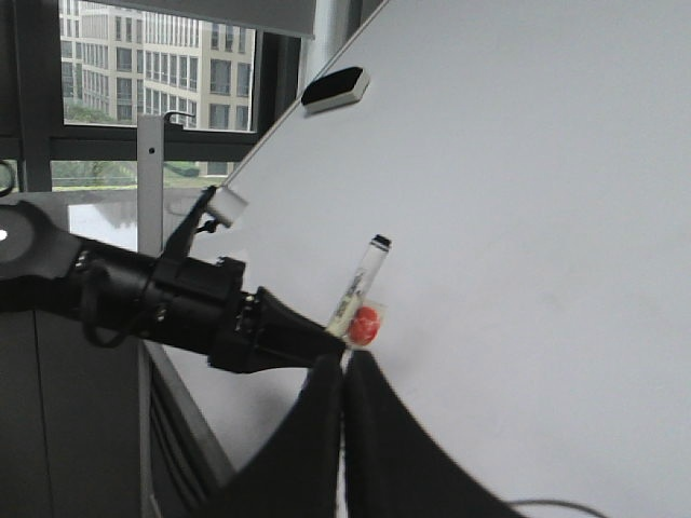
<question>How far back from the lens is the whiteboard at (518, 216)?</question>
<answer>Close to 479 mm.</answer>
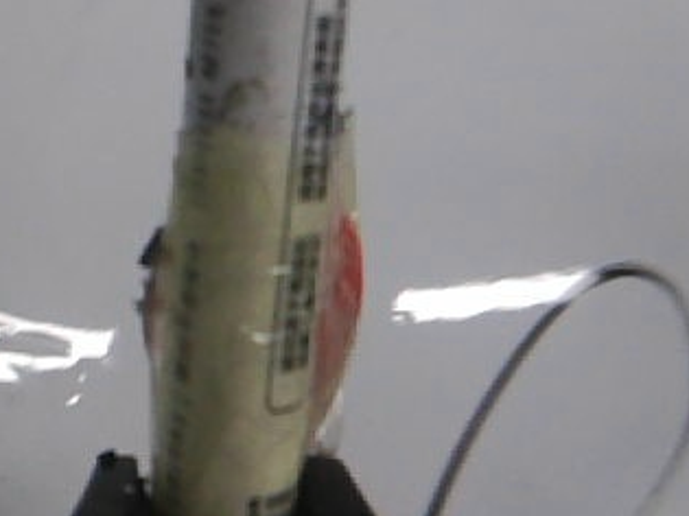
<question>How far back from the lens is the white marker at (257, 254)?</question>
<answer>Close to 87 mm.</answer>
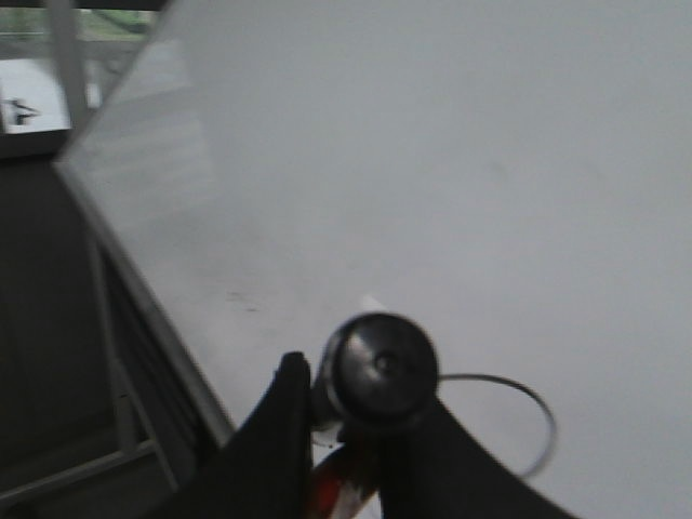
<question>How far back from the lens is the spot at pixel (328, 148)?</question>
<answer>Close to 496 mm.</answer>
